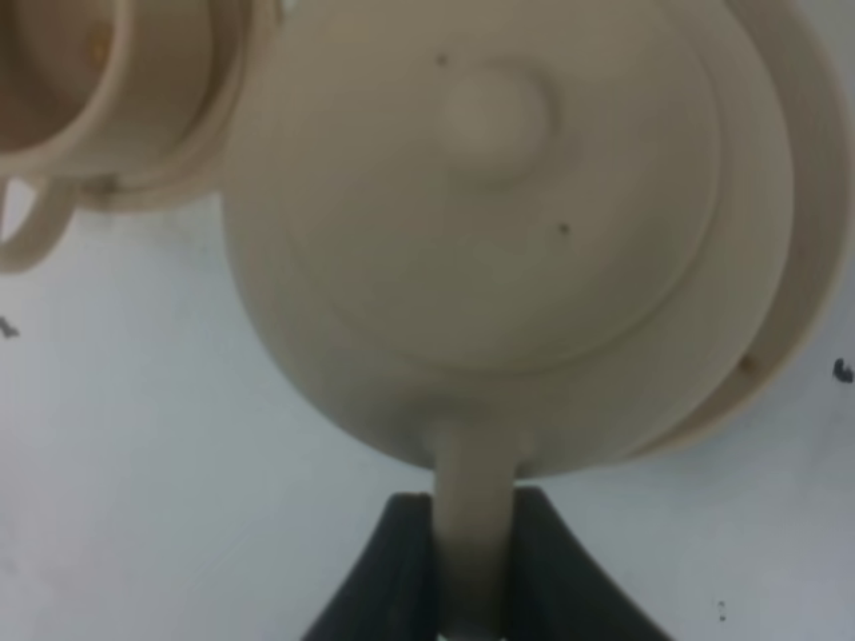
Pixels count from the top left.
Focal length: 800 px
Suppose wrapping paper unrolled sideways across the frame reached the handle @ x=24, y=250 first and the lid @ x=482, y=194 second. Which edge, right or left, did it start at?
left
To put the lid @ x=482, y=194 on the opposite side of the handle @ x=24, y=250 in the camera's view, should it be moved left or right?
left
